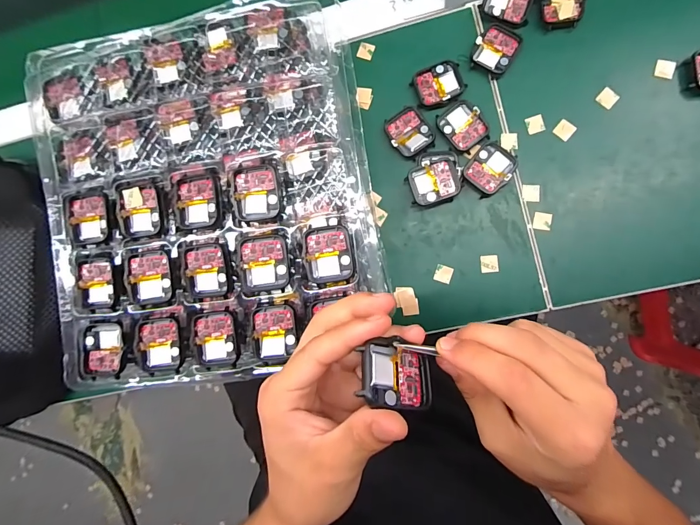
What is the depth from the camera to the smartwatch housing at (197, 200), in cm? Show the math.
Edges: (195, 173), (195, 230)
Actual span across the line of sight: about 4.6 cm
Apparent span = 230 - 173 = 57 px
Focal length: about 360 px
Depth = focal length * actual span / apparent span = 360 * 4.6 / 57 = 29.1 cm
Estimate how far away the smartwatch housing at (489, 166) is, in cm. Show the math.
Edges: (505, 149), (475, 188)
Actual span across the line of sight: about 4.6 cm
Apparent span = sqrt((505 - 475)^2 + (188 - 149)^2) = 49 px
Depth = focal length * actual span / apparent span = 360 * 4.6 / 49 = 33.8 cm
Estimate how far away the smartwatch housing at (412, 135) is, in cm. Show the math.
Edges: (395, 114), (421, 152)
Actual span across the line of sight: about 4.3 cm
Apparent span = sqrt((421 - 395)^2 + (152 - 114)^2) = 46 px
Depth = focal length * actual span / apparent span = 360 * 4.3 / 46 = 33.7 cm
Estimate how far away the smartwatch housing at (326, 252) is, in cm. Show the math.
Edges: (329, 227), (329, 283)
Actual span across the line of sight: about 4.4 cm
Apparent span = 283 - 227 = 56 px
Depth = focal length * actual span / apparent span = 360 * 4.4 / 56 = 28.3 cm
